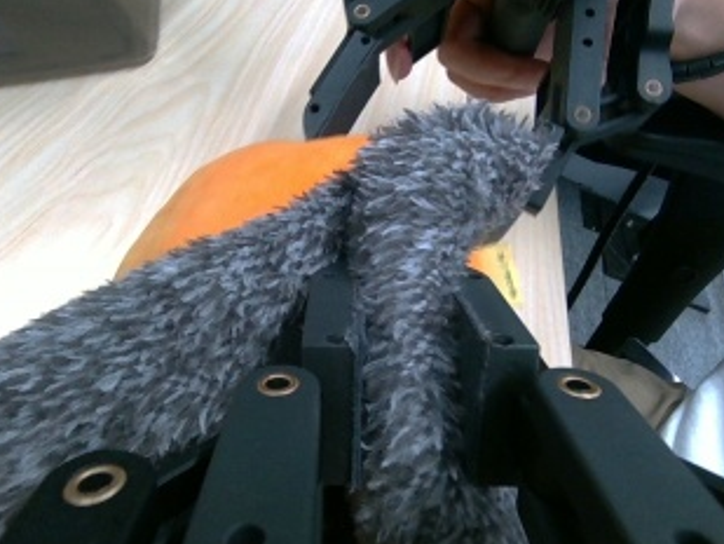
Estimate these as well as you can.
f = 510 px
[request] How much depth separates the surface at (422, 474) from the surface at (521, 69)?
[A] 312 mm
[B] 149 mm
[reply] B
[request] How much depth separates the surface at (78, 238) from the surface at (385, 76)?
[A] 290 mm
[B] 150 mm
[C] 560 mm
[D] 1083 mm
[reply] B
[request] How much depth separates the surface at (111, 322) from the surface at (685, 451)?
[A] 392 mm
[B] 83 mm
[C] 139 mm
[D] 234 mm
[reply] D
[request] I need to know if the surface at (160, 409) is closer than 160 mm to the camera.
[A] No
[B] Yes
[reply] B
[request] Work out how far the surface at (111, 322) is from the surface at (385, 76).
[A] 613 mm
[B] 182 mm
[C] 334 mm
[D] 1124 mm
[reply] C
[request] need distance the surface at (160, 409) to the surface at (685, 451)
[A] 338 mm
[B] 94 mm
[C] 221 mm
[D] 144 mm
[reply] A
